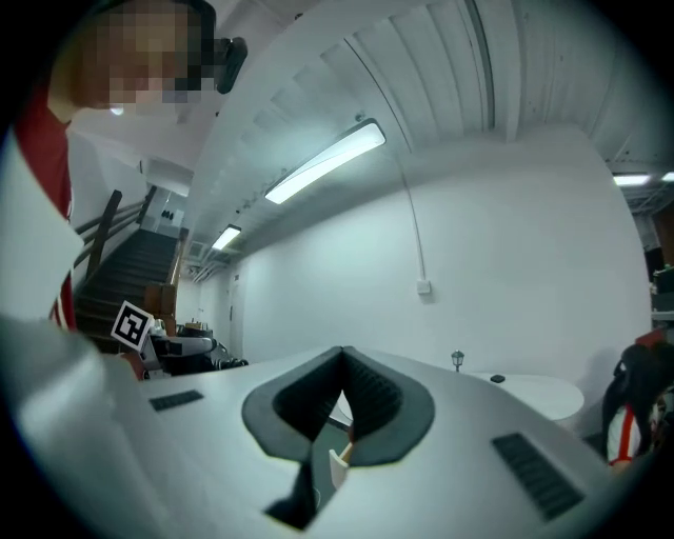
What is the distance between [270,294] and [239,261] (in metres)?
1.84

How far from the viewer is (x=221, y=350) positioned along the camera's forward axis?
3383mm

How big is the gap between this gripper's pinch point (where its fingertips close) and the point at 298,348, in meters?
1.86

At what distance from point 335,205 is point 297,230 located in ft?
2.20

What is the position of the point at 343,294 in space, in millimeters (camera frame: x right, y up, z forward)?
(25, -251, 1442)

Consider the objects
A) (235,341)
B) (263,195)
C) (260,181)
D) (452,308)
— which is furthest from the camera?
(235,341)

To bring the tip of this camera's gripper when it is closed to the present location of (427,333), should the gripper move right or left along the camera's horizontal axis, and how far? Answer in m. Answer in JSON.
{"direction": "right", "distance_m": 0.595}

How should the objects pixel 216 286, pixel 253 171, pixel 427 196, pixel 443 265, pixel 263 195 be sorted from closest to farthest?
pixel 443 265, pixel 427 196, pixel 253 171, pixel 263 195, pixel 216 286

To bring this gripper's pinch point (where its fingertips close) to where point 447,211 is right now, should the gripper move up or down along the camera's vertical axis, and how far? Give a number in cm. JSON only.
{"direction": "up", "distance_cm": 47.4}

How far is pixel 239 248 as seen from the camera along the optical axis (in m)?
3.49

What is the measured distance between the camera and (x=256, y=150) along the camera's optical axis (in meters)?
1.24

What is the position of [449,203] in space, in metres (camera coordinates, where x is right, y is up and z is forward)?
(0.821, 0.482, 1.025)

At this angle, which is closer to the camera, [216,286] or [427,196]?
[427,196]

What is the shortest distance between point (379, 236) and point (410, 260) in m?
0.35

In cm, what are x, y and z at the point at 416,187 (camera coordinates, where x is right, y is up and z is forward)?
(64.8, 68.1, 121.1)

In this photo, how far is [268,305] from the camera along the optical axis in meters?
2.23

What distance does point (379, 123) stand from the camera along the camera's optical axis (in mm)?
1048

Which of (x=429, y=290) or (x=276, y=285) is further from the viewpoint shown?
(x=276, y=285)

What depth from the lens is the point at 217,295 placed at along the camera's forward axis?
4333mm

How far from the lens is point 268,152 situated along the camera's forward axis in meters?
1.29

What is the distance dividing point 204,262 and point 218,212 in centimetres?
264.9

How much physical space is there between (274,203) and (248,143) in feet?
3.32

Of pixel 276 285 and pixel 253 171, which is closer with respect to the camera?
pixel 253 171

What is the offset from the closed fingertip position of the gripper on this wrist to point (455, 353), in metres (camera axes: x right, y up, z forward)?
(0.660, -0.440, 0.619)

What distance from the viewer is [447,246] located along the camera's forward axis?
0.99m

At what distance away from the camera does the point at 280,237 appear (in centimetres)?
236.2

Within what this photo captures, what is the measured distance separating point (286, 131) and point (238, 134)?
1.490 feet
